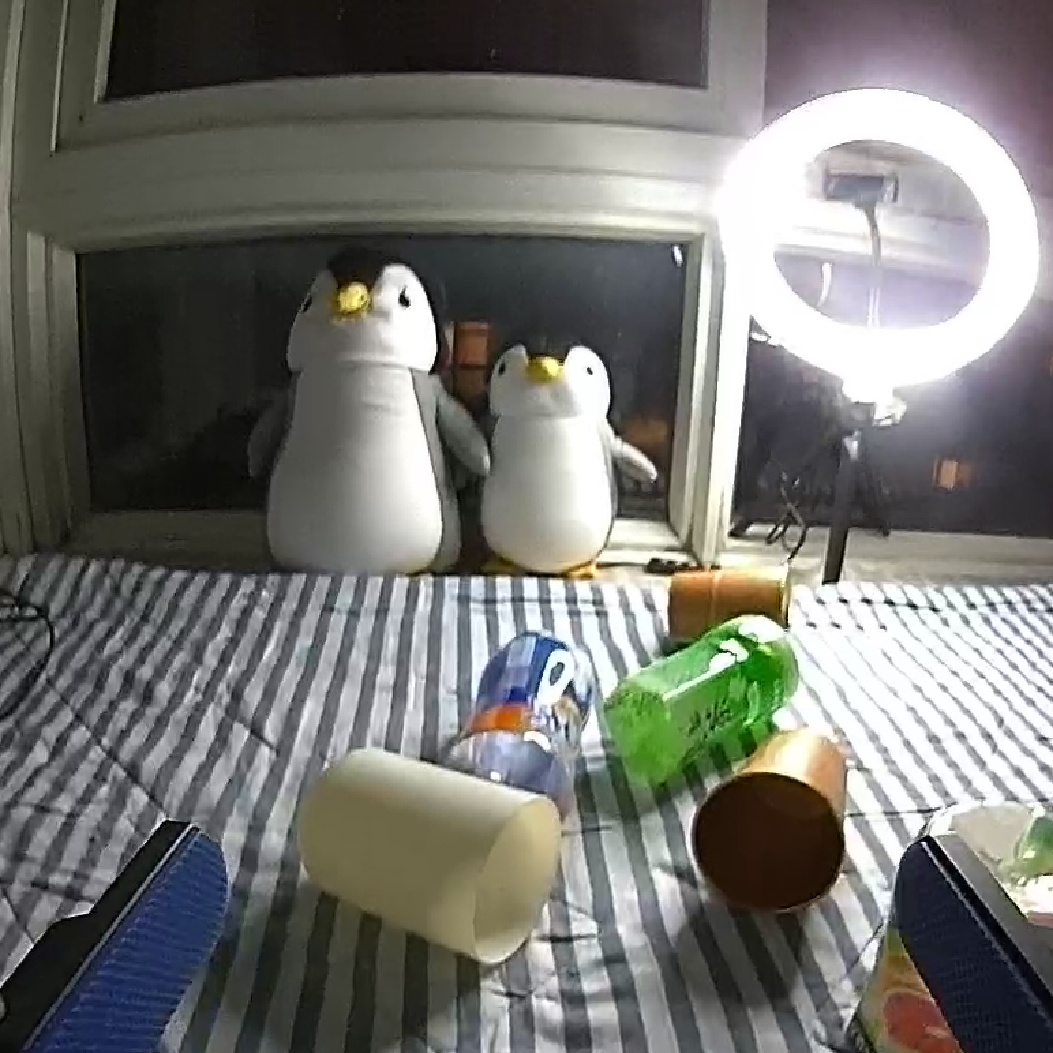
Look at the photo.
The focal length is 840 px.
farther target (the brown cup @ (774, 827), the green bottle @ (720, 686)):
The green bottle.
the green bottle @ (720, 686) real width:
5.7 centimetres.
